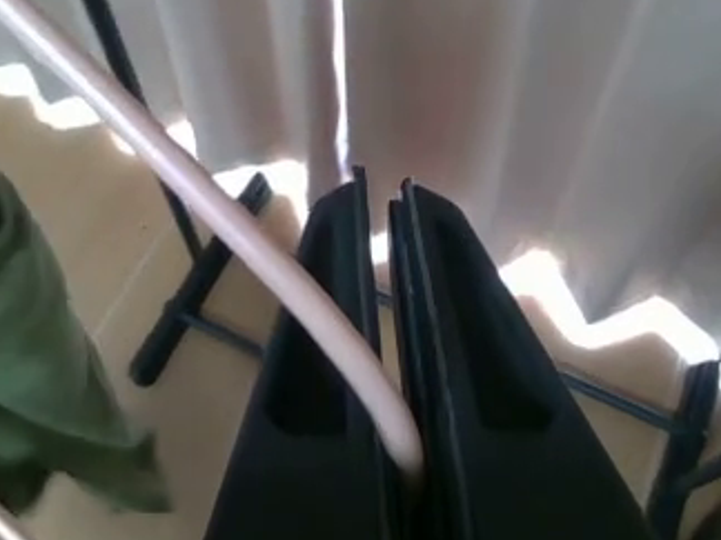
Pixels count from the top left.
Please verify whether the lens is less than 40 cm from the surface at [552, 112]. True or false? false
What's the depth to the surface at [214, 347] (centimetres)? 107.8 cm
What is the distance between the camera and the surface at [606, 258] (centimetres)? 103.3 cm
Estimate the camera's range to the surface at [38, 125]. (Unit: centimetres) 124.1 cm
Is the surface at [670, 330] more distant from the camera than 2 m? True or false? false
